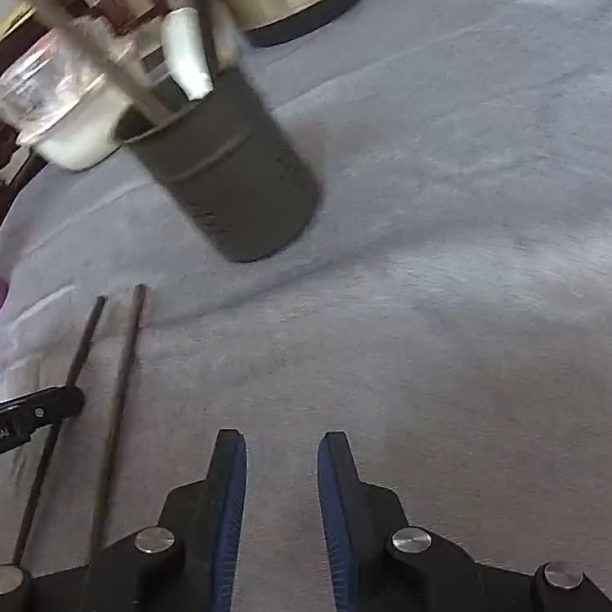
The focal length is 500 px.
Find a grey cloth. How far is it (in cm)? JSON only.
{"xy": [586, 302], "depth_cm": 16.8}
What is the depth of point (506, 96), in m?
0.258
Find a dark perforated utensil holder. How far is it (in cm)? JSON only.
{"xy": [225, 159], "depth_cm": 23.3}
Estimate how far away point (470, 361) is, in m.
0.184
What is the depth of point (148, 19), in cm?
141.3
